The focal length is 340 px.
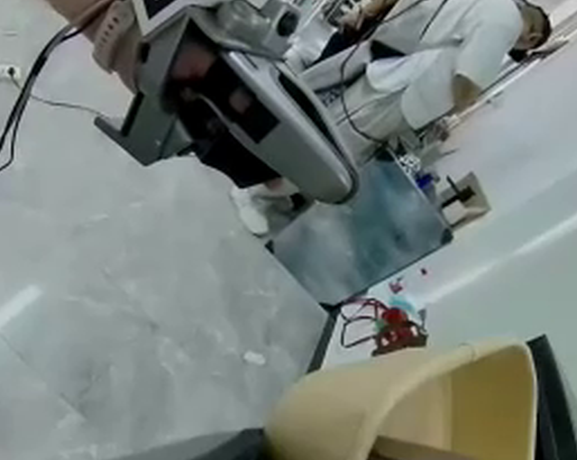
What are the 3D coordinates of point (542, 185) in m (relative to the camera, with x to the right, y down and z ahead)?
(1.063, -0.215, 1.233)

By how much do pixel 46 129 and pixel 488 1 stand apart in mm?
1775

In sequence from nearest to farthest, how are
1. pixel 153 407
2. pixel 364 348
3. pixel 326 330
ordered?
pixel 153 407
pixel 364 348
pixel 326 330

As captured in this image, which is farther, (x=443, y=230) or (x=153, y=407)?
(x=443, y=230)

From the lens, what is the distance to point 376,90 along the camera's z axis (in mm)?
1310

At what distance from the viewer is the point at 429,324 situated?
4.757 ft

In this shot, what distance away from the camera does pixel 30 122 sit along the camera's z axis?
118.6cm

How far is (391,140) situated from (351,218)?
0.398m

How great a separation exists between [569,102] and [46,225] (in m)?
2.693

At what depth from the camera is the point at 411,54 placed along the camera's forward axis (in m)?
1.234

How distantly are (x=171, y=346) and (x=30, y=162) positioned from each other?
874 mm

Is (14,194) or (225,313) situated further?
(225,313)

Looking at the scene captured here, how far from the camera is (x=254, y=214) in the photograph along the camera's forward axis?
69.87 inches

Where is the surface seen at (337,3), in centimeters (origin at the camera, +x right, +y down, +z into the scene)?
(84.2, -403.9, 550.3)

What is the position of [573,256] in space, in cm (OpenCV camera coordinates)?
(111.3, 7.6, 108.4)

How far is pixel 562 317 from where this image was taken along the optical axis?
0.928 m

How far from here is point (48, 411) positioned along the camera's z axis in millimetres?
734

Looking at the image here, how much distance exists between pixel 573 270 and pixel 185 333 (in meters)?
1.480

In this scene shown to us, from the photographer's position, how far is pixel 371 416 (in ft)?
0.254

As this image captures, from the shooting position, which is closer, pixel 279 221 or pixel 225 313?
pixel 225 313

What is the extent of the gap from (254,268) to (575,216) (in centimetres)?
147.5

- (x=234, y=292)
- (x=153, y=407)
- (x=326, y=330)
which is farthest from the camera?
(x=326, y=330)

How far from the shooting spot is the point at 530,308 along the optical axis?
1.073 meters
